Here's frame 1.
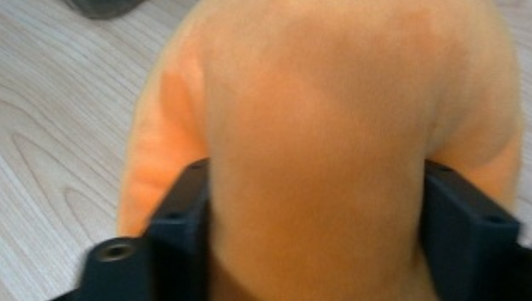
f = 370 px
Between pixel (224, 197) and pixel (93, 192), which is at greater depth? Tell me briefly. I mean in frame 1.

That would be pixel (93, 192).

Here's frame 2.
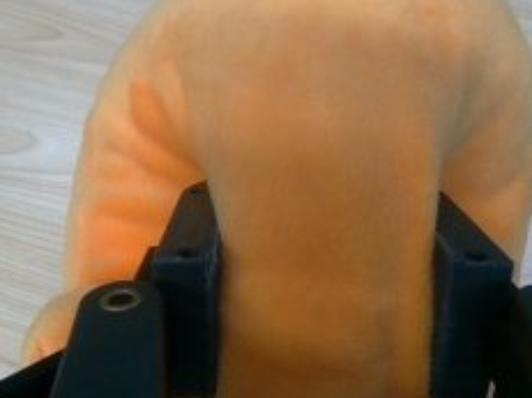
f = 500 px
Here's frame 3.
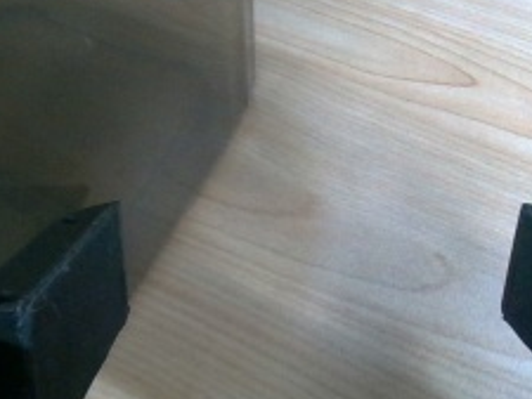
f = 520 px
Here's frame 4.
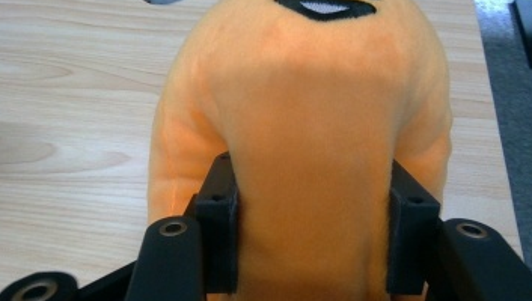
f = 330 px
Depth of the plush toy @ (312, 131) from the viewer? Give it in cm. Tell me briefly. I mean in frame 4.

The camera is 7.9 cm from the plush toy @ (312, 131).

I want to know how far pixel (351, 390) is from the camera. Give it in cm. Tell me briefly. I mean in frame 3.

It's roughly 12.7 cm from the lens.

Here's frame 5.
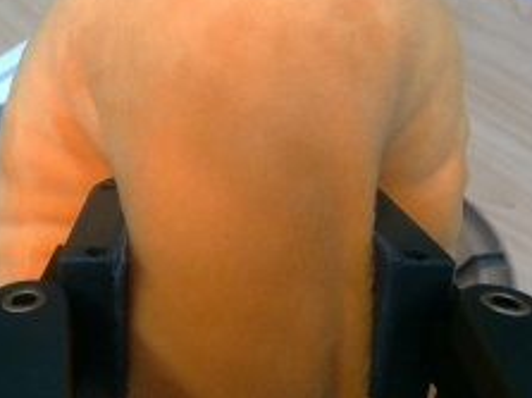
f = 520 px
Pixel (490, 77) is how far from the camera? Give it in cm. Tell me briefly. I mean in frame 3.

Close to 16.4 cm.

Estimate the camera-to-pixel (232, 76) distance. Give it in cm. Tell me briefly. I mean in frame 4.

The depth is 8.2 cm.

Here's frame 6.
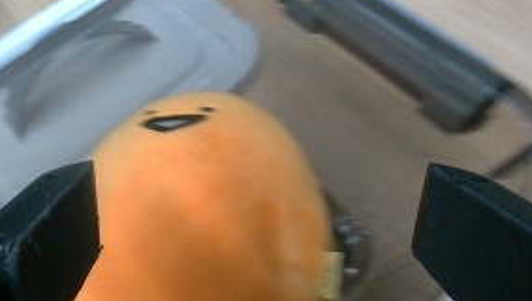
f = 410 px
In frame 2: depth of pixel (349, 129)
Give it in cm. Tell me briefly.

Its depth is about 8.2 cm.

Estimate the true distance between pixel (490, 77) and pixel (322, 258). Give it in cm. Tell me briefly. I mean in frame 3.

Somewhere around 8.2 cm.

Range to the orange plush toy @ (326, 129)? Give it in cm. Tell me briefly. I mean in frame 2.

About 8.2 cm from the camera.

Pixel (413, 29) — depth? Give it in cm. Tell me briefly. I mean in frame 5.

It's roughly 9.3 cm from the lens.

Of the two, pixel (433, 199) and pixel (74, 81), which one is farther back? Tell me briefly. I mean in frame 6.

Pixel (74, 81), by depth.

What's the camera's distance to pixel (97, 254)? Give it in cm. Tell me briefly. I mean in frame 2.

I'd say 10.5 cm.

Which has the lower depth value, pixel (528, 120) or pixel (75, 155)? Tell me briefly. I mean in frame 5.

I'd say pixel (75, 155).

